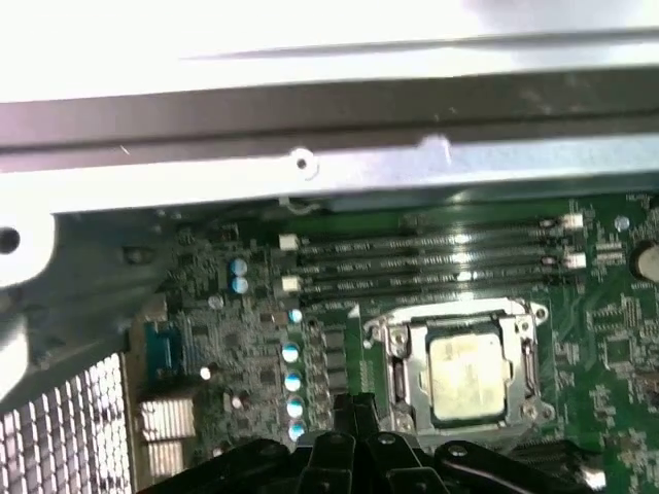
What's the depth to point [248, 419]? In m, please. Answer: about 0.218 metres
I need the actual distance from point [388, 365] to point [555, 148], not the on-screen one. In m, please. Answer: about 0.167 metres
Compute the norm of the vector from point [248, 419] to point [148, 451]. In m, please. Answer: about 0.051 metres
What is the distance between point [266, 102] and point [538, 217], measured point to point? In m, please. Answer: about 0.203 metres
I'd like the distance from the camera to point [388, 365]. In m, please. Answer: about 0.218 metres
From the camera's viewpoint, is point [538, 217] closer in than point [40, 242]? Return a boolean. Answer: false
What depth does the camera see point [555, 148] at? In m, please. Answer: about 0.071 metres
